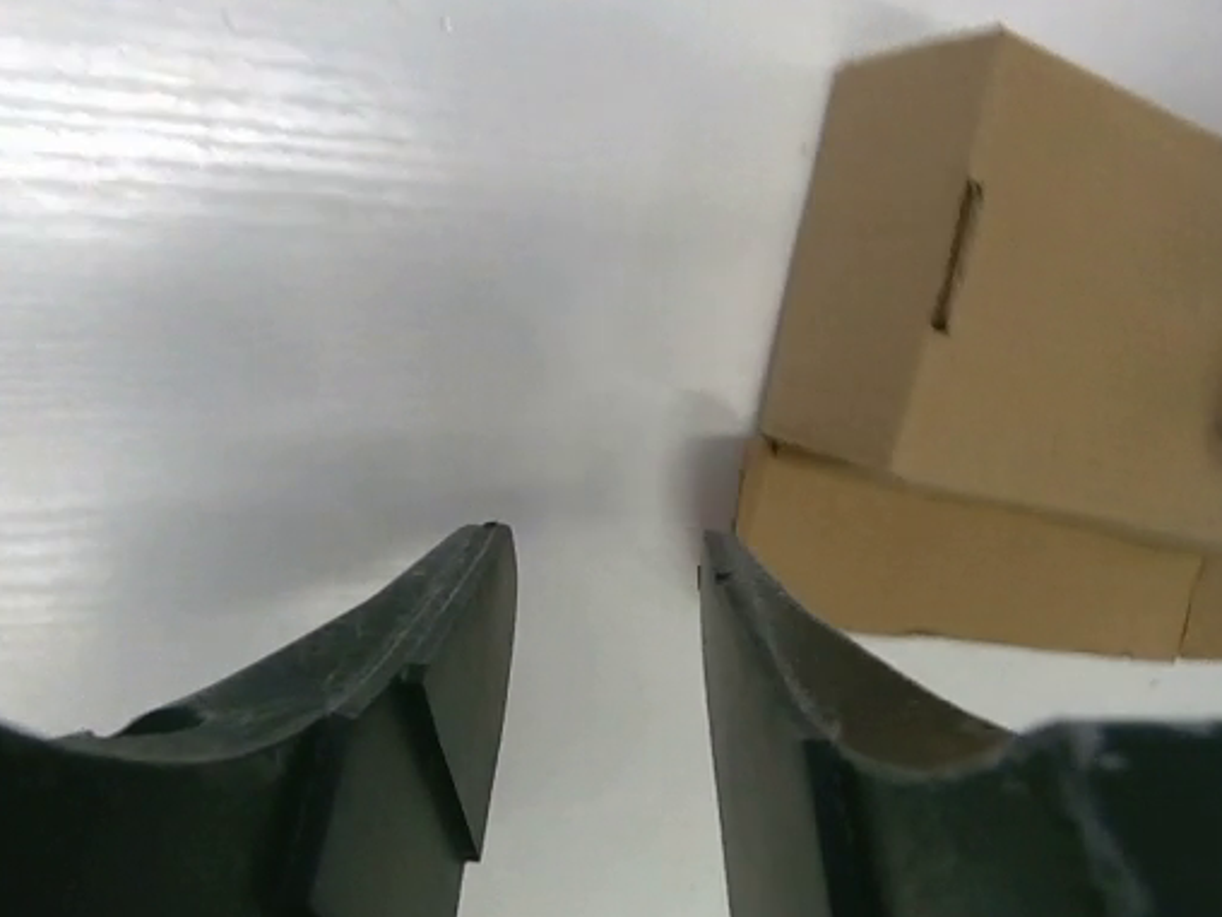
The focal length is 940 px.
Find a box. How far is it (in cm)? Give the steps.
Location: (1047, 280)
Opposite edges: (1043, 514), (1181, 121)
Span in the image = √((1181 - 1043)² + (514 - 121)²) = 417 px
Physical span ≈ 8.8 cm
Depth = focal length · physical span / span in the image = 940 · 8.8 / 417 = 19.8 cm
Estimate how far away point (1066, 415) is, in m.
0.197
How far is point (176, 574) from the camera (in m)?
0.188
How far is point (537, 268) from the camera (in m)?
0.204
